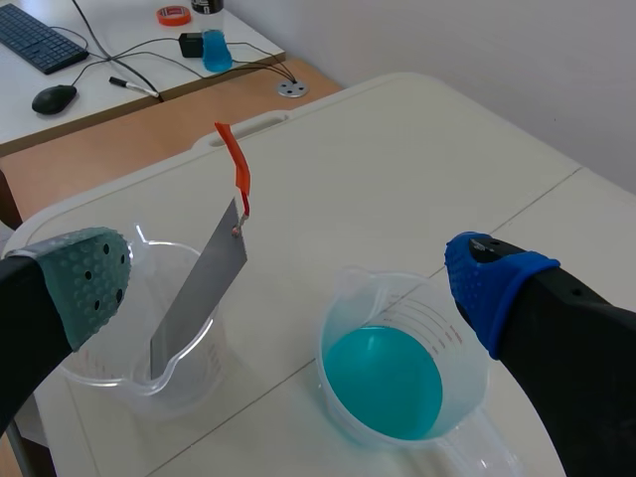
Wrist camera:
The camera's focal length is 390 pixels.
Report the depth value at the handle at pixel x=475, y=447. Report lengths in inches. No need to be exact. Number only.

10

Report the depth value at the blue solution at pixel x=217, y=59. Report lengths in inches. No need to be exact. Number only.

36

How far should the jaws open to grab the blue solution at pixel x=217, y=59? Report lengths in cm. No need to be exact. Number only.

6

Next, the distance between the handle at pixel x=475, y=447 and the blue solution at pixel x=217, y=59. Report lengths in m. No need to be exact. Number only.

0.92

